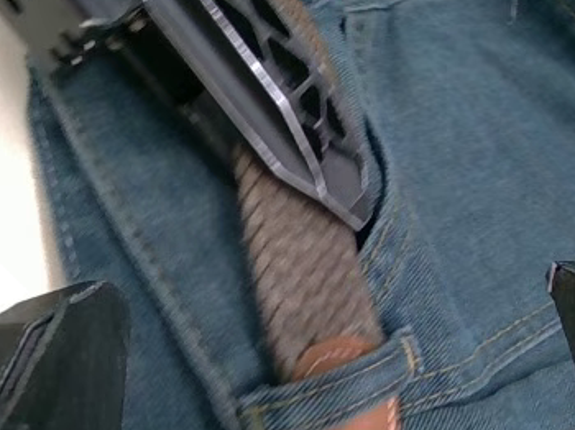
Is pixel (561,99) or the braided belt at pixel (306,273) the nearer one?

The braided belt at pixel (306,273) is closer.

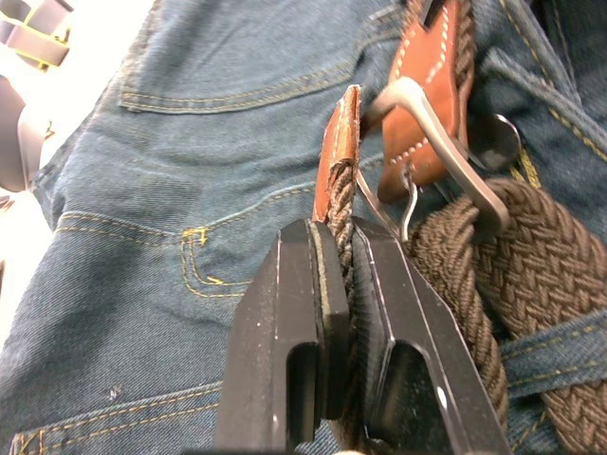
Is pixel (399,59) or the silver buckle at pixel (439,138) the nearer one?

The silver buckle at pixel (439,138) is closer.

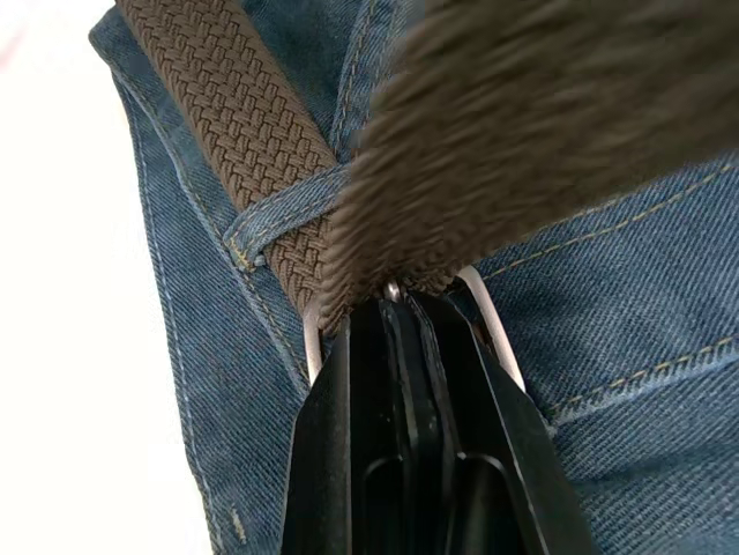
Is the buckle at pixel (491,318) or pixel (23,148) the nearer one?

The buckle at pixel (491,318) is closer.

